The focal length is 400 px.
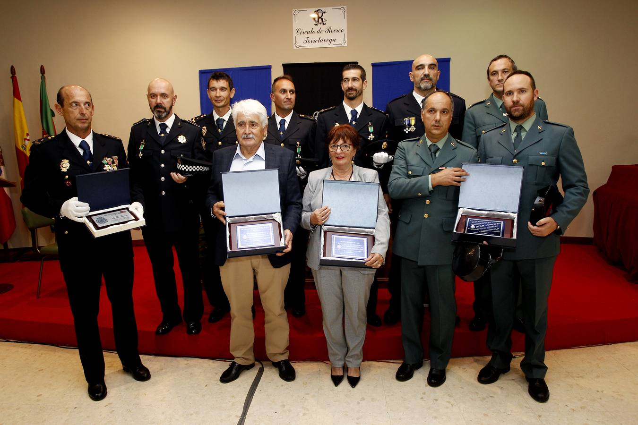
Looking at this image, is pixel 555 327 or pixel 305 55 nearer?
pixel 555 327

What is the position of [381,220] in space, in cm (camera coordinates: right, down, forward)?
(38, 5, 243)

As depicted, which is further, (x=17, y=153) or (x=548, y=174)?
(x=17, y=153)

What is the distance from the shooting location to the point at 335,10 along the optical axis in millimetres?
5312

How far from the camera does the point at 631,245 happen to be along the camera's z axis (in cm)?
399

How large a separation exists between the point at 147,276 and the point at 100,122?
2804mm

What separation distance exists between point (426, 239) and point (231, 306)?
1.29 meters

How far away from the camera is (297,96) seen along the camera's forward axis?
17.9ft

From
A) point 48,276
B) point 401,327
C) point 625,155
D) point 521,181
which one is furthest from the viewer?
point 625,155

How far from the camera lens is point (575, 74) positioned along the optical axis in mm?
5176

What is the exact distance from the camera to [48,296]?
12.6ft

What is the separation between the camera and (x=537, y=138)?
2289 millimetres

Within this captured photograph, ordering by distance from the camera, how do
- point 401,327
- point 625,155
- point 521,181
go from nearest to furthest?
point 521,181, point 401,327, point 625,155

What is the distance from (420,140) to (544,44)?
391 centimetres

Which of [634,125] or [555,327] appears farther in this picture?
[634,125]

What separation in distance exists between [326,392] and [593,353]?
202 centimetres

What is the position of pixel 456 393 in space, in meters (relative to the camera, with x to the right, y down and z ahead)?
(0.86, 1.14, 2.50)

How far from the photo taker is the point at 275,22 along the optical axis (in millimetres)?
5395

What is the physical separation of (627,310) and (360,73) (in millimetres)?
2855

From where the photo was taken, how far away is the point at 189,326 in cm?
296

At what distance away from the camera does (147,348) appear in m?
3.04

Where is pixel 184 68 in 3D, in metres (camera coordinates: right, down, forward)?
(-1.89, -2.02, 5.55)

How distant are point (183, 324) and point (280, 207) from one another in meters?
1.46
